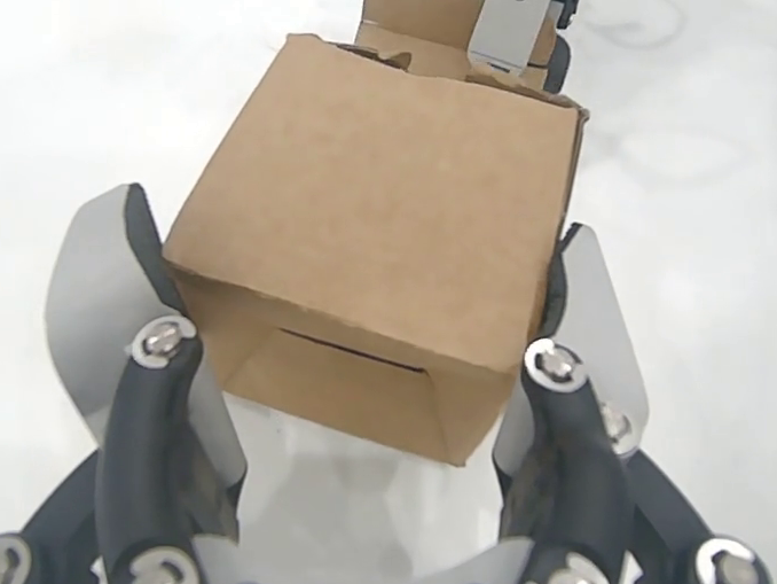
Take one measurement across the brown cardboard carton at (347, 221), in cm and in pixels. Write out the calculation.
Real size ≈ 7.9 cm
Endpoints: (206, 168), (542, 295)
Size in the image = √((542 - 206)² + (295 - 168)²) = 359 px
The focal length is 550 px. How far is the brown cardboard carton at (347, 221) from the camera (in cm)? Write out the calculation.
Depth = focal length · real size / size in the image = 550 · 7.9 / 359 = 12.1 cm
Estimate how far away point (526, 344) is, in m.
0.11
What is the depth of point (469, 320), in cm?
11.0
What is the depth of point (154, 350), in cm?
8.5
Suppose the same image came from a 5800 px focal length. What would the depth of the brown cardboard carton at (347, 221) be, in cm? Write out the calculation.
Depth = focal length · real size / size in the image = 5800 · 7.9 / 359 = 127.6 cm
